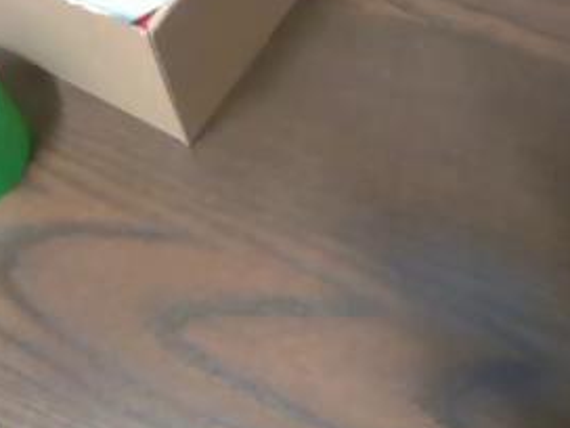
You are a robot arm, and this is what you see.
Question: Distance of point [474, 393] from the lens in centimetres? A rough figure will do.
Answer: 32 cm.

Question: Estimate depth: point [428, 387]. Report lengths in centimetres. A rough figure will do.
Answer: 32 cm.

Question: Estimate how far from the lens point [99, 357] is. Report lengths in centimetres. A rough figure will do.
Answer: 34 cm.

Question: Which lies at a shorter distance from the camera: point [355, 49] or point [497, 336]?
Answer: Point [497, 336].

